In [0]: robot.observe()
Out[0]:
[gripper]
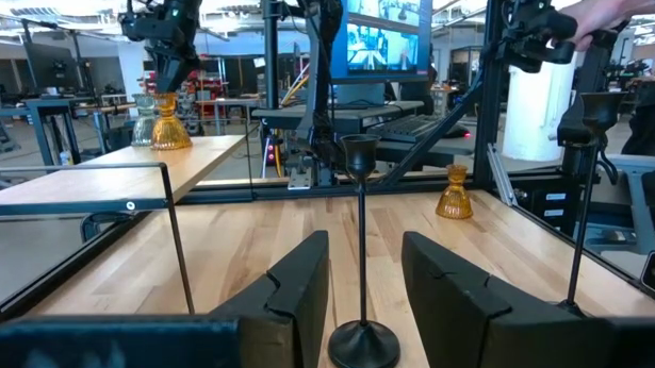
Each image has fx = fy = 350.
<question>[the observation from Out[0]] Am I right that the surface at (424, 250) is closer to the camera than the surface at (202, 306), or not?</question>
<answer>Yes.</answer>
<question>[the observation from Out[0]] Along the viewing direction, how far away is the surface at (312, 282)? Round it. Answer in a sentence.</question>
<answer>The camera sees the surface at (312, 282) at a depth of 7 centimeters.</answer>
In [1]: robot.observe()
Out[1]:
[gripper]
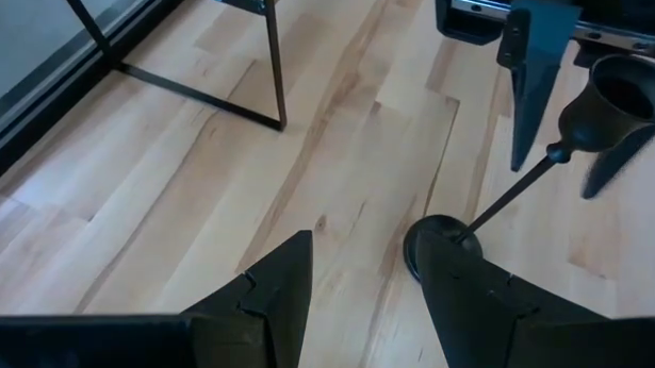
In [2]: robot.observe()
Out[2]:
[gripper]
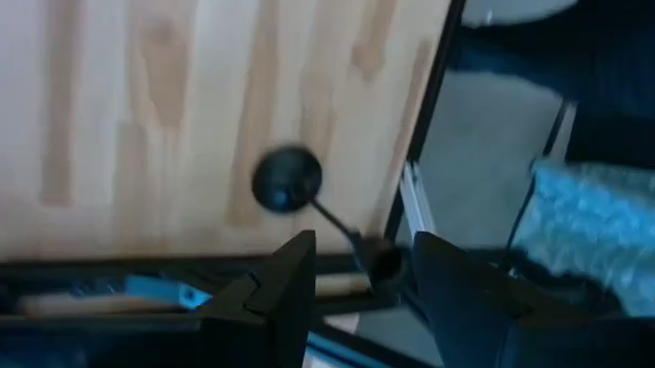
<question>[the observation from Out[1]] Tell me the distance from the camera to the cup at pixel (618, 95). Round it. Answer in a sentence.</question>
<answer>From the lens, the cup at pixel (618, 95) is about 13 centimeters away.</answer>
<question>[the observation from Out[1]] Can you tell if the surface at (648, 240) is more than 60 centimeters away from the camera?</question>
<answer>No.</answer>
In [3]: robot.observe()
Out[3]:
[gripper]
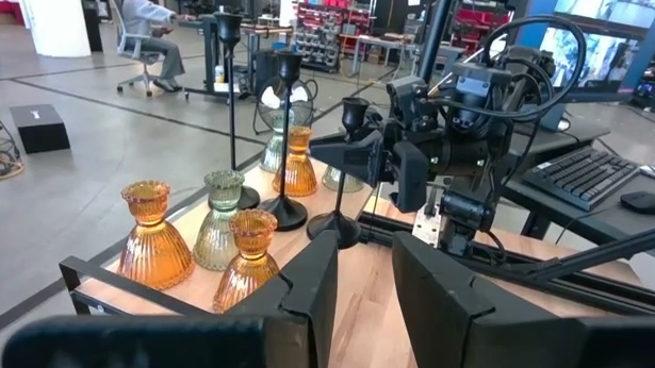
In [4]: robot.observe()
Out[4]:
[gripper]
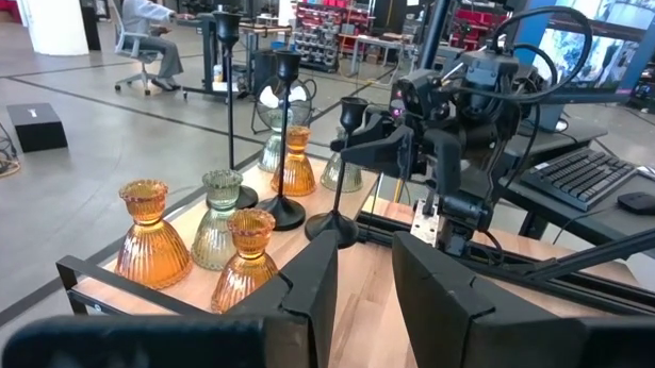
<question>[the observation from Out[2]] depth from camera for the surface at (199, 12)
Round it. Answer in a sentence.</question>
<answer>Looking through the camera, the surface at (199, 12) is about 25 centimeters away.</answer>
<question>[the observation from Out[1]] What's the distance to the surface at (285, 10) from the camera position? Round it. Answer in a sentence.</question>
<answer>From where the picture was taken, the surface at (285, 10) is about 43 centimeters away.</answer>
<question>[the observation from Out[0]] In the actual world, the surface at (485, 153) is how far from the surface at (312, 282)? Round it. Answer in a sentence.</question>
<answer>The distance from the surface at (485, 153) to the surface at (312, 282) is 78 centimeters.</answer>
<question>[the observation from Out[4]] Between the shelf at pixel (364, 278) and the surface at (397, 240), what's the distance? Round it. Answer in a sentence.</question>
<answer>A string stretched from the shelf at pixel (364, 278) to the surface at (397, 240) would measure 50 centimeters.</answer>
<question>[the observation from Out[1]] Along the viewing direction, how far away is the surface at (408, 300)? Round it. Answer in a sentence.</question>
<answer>The surface at (408, 300) has a depth from the camera of 28 centimeters.</answer>
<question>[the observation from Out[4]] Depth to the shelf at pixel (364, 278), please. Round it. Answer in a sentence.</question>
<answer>By my estimate, the shelf at pixel (364, 278) is 58 centimeters from the camera.</answer>
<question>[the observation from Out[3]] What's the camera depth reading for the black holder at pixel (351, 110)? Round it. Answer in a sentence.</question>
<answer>From the lens, the black holder at pixel (351, 110) is about 44 centimeters away.</answer>
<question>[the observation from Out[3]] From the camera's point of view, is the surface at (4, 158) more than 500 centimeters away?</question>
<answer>No.</answer>
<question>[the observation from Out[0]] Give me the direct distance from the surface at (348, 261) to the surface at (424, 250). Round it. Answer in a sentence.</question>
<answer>Measured in 3D, the distance from the surface at (348, 261) to the surface at (424, 250) is 42 centimeters.</answer>
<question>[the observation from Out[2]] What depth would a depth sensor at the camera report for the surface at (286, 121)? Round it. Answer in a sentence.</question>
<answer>The surface at (286, 121) has a depth from the camera of 31 centimeters.</answer>
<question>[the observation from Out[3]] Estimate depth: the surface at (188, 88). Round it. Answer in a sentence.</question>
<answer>The range from the camera to the surface at (188, 88) is 421 centimeters.</answer>
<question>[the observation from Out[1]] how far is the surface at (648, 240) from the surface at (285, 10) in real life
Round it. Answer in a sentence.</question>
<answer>As the crow flies, the surface at (285, 10) to the surface at (648, 240) is 47 centimeters.</answer>
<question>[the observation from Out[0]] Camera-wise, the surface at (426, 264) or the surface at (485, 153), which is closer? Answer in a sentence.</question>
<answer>Of the surface at (426, 264) and the surface at (485, 153), the lower depth value goes to the surface at (426, 264).</answer>
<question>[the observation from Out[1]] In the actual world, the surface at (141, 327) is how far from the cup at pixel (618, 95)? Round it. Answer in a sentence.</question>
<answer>Measured in 3D, the distance from the surface at (141, 327) to the cup at pixel (618, 95) is 17 centimeters.</answer>
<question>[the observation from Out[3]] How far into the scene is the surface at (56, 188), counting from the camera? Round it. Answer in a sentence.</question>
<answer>In camera coordinates, the surface at (56, 188) has a depth of 225 centimeters.</answer>
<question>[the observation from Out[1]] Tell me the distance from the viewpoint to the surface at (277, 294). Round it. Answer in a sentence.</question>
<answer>The surface at (277, 294) is at a depth of 7 centimeters.</answer>
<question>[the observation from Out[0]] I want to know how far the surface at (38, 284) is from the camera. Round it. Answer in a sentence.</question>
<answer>The camera's distance to the surface at (38, 284) comes out to 45 centimeters.</answer>
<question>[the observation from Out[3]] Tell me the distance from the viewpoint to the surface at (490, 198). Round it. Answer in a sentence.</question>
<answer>Along the camera's viewing axis, the surface at (490, 198) is 56 centimeters out.</answer>
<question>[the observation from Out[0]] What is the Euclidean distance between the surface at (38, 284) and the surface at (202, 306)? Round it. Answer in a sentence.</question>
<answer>The 3D distance between the surface at (38, 284) and the surface at (202, 306) comes to 22 centimeters.</answer>
